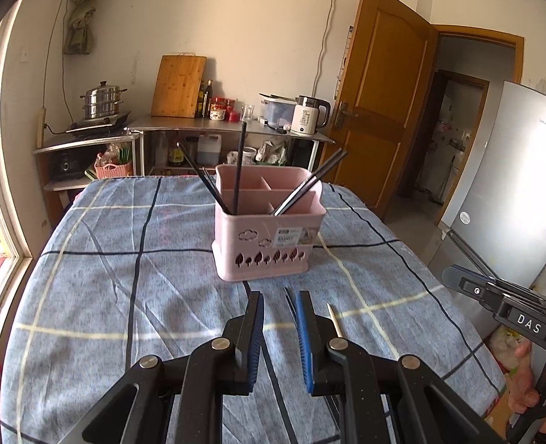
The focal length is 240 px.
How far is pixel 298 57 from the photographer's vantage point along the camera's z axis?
1.417 meters

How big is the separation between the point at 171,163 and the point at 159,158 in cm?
9.7

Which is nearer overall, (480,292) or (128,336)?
(480,292)

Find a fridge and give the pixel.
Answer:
[516, 183]

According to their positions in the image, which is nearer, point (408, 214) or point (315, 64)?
point (315, 64)

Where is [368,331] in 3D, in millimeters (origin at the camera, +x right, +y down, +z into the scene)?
(134, 152, 288)

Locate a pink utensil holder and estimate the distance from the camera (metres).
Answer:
(267,233), 0.313 metres

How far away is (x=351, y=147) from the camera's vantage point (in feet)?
5.061

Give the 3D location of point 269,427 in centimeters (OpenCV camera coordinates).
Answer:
(-0.6, 20.0, 16.7)

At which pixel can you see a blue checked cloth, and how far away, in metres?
(131, 275), 0.296 metres

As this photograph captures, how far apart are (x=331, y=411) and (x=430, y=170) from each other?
3.850 m

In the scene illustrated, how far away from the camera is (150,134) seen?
122.8 centimetres

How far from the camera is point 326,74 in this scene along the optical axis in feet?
5.042

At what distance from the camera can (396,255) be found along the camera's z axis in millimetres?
452

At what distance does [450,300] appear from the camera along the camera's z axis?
35.1 cm

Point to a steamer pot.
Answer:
[102,102]

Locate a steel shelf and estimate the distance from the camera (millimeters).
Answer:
(223, 129), 1178 millimeters

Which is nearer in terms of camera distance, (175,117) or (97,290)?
(97,290)

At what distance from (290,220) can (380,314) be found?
0.199 meters

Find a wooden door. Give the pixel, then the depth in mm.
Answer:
(381, 113), 1443 mm

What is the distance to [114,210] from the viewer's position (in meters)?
0.423

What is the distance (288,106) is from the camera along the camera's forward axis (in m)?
1.388

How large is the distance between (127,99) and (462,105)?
3.915 meters
